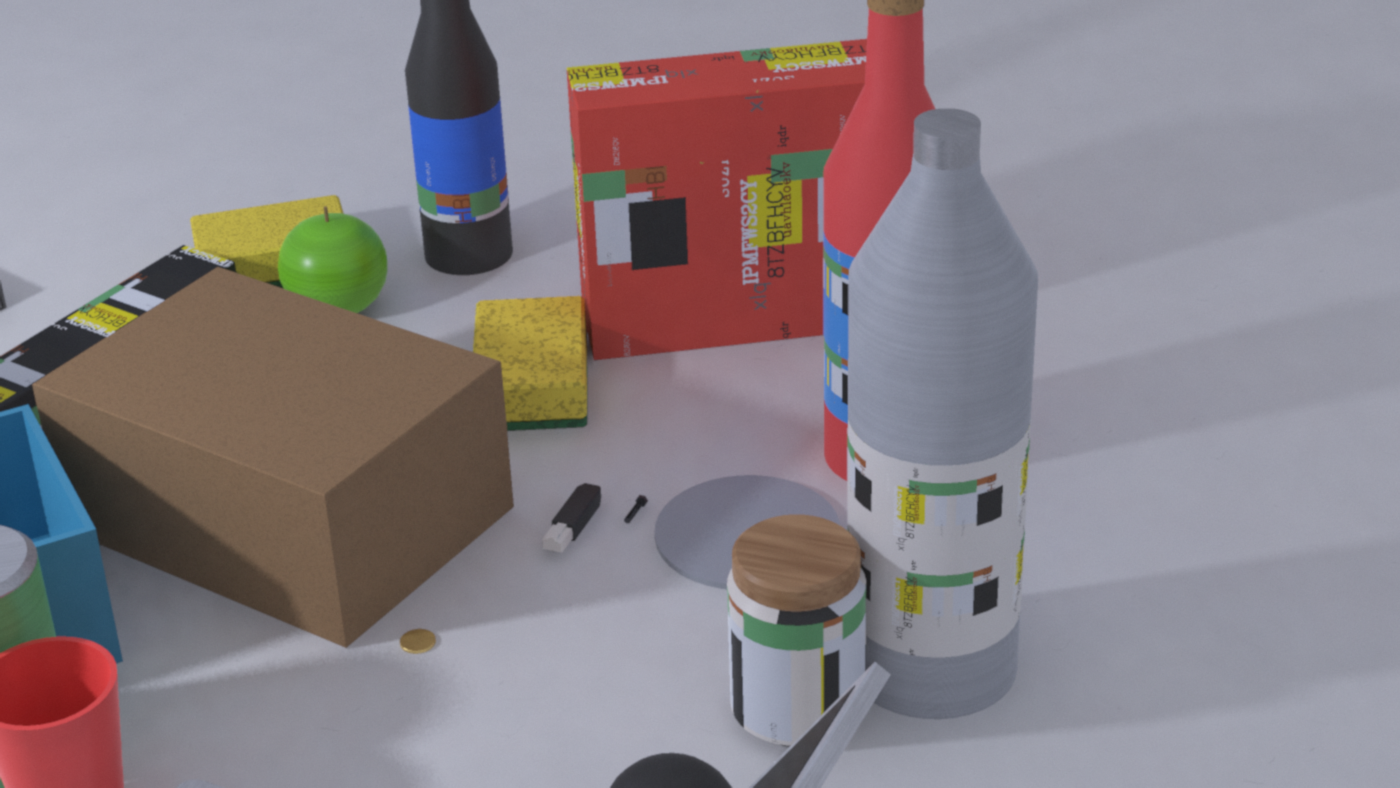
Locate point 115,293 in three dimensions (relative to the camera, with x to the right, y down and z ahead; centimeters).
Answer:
(-36.8, -6.3, 150.2)

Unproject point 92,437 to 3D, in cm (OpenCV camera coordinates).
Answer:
(-33.1, 2.4, 129.7)

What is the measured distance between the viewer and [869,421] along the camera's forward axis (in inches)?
44.21

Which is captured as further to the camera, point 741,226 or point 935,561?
point 741,226

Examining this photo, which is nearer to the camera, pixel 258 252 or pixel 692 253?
pixel 692 253

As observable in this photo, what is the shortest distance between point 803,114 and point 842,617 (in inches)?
15.52

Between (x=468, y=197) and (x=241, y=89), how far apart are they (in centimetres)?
36.6

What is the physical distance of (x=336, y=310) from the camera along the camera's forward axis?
4.463 feet

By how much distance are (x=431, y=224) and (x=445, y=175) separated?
43 millimetres

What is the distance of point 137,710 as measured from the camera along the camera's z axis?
1224 millimetres

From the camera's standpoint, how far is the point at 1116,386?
145.2 cm

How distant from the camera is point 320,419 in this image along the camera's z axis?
1265 mm

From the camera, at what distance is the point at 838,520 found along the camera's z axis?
1337 mm

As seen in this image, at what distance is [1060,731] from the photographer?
1189 millimetres

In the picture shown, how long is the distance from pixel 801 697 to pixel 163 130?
847 millimetres

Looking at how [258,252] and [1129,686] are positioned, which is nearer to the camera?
[1129,686]

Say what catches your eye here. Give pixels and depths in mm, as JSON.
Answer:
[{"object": "sponge", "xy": [537, 358], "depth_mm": 1439}]

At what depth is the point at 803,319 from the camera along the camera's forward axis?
1503 millimetres
